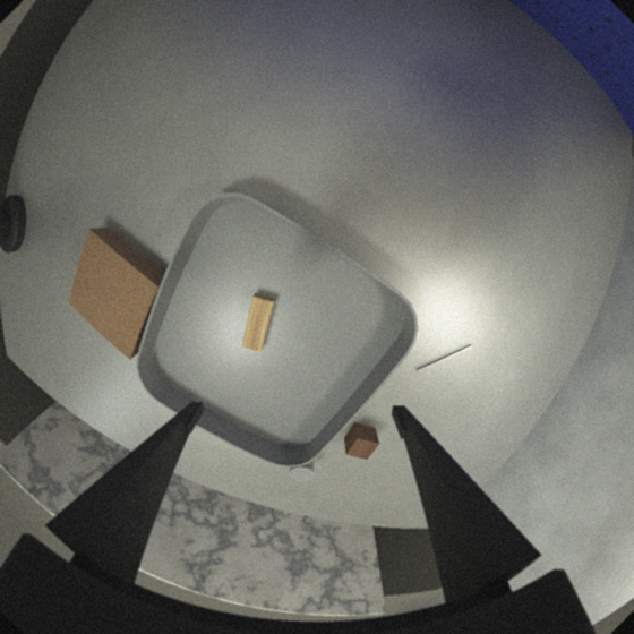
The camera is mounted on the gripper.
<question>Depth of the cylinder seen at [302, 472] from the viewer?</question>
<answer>Estimated at 27.5 centimeters.</answer>
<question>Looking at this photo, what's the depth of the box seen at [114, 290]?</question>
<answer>21.1 centimeters or so.</answer>
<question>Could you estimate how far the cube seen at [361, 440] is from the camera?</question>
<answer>The depth is 26.2 centimeters.</answer>
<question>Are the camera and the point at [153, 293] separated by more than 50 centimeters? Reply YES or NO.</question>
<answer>NO.</answer>
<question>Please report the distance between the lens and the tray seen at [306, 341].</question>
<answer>Somewhere near 25.3 centimeters.</answer>
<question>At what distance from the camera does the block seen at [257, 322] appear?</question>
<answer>Somewhere near 23.4 centimeters.</answer>
